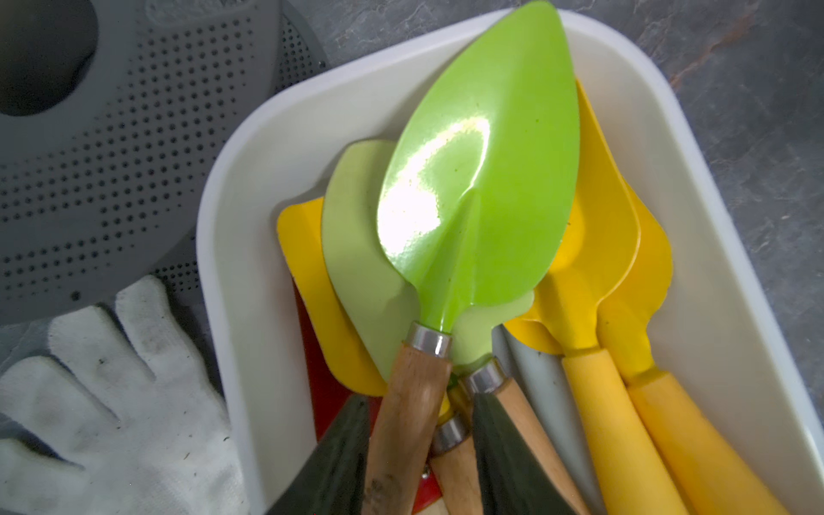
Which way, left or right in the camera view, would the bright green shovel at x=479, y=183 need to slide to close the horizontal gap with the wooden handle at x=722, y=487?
Right

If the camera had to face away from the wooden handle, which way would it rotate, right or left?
Left

